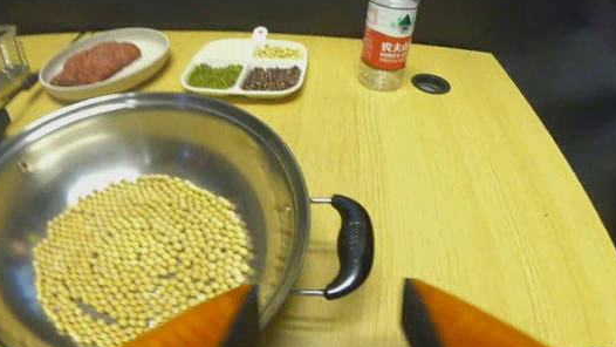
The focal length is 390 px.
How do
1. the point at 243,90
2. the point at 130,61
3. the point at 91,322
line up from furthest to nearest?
the point at 130,61 > the point at 243,90 > the point at 91,322

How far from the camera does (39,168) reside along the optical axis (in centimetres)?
27.3

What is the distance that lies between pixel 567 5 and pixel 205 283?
27.13 inches

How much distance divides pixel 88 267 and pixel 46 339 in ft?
0.25

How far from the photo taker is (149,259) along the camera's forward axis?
255 mm

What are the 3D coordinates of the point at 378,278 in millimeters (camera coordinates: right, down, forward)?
(51, 88, 263)

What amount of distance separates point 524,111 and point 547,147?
0.08m

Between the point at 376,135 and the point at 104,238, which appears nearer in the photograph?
the point at 104,238

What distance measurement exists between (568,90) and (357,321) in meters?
0.63

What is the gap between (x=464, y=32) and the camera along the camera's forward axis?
0.56 metres

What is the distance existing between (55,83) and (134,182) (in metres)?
0.27

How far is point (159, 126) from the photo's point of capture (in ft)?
1.02

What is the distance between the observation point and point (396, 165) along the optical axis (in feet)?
1.17

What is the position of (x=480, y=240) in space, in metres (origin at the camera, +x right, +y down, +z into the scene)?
(0.141, 0.066, 0.284)

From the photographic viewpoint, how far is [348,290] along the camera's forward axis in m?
0.18

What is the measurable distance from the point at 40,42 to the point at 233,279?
2.327 feet

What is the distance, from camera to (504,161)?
362 millimetres

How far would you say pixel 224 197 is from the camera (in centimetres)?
29.8

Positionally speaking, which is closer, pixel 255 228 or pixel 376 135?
pixel 255 228

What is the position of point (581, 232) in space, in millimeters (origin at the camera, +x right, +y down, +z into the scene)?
(252, 71, 282)

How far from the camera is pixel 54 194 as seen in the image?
279 millimetres

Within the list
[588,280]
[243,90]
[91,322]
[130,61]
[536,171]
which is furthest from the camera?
[130,61]
